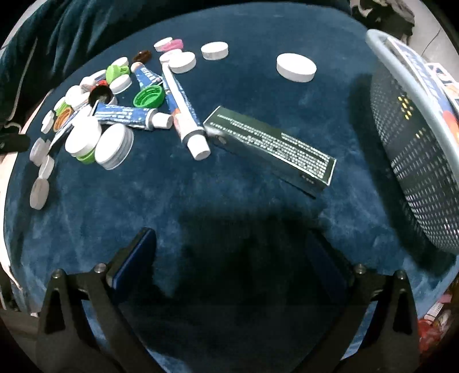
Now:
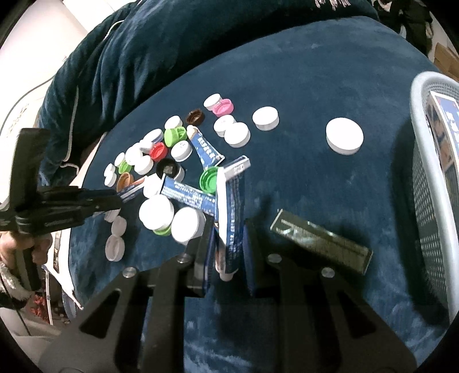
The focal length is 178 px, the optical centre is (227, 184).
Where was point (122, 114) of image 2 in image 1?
[73, 68]
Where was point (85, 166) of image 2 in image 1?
[27, 123]
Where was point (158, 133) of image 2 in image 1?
[102, 73]
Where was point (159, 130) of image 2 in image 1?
[104, 70]
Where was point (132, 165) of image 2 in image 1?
[70, 105]
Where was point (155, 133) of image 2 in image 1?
[99, 73]
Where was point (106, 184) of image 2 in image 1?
[42, 130]
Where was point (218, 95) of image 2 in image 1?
[170, 38]
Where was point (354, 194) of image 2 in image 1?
[309, 112]
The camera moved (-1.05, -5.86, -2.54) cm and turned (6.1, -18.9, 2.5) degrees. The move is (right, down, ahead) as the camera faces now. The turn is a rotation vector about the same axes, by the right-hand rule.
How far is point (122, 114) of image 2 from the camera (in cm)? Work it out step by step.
In image 1: (73, 68)
Lens distortion: too large to triangulate
Estimated depth ≈ 45.9 cm
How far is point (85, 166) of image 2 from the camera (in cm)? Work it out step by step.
In image 1: (27, 123)
Lens distortion: too large to triangulate
Estimated depth ≈ 43.9 cm
